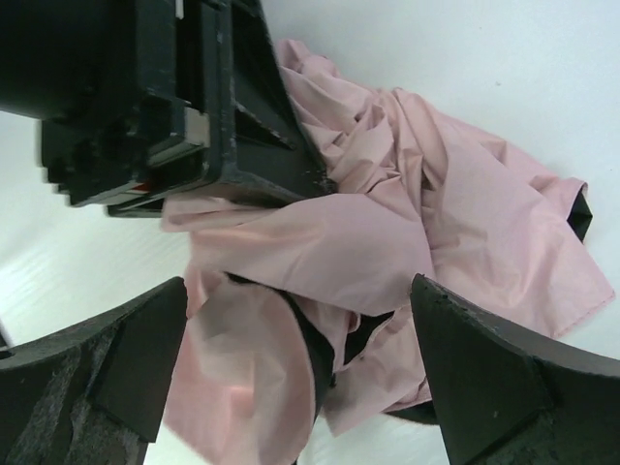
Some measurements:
the point at (394, 349) vs the point at (213, 308) nearer camera: the point at (213, 308)
depth order the point at (338, 330) vs the point at (163, 135) - farther: the point at (338, 330)
the point at (218, 365) distance from viewpoint: 147 millimetres
depth of the point at (599, 259): 196 millimetres
camera range to the point at (480, 263): 183 millimetres
